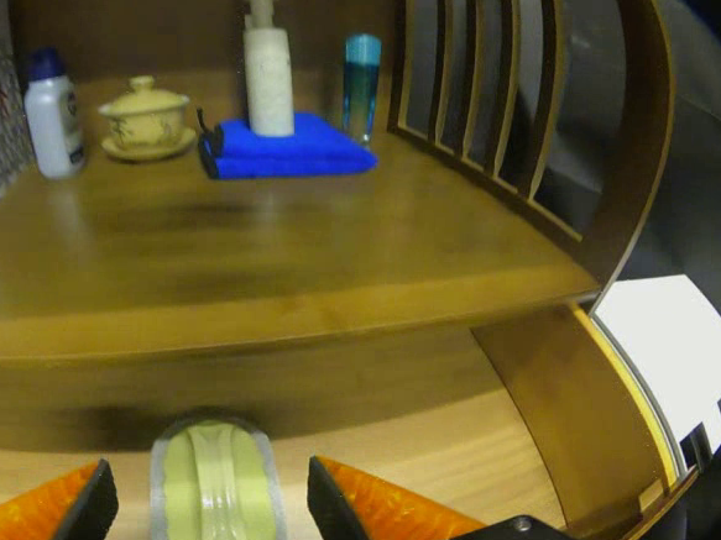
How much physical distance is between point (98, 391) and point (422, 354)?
0.257 metres

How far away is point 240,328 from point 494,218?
230 millimetres

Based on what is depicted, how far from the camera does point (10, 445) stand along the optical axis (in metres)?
0.174

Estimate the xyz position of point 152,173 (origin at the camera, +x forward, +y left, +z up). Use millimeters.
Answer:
(287, 160, 93)

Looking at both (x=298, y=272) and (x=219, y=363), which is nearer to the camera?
(x=298, y=272)

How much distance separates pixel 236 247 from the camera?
21.6 cm

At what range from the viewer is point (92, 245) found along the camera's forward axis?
0.195 m

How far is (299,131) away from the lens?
365 millimetres

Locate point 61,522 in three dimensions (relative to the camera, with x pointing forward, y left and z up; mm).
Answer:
(65, 71, -79)

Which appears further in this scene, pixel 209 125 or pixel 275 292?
pixel 209 125

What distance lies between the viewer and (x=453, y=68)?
0.358m

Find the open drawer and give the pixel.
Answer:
(518, 419)

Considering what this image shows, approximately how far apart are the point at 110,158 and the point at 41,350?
257 millimetres

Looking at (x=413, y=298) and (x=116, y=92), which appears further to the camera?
(x=116, y=92)

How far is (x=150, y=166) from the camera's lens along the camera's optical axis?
299 mm

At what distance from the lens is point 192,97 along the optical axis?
372 mm

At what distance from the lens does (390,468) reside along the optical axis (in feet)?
0.787

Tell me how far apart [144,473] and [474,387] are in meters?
0.255
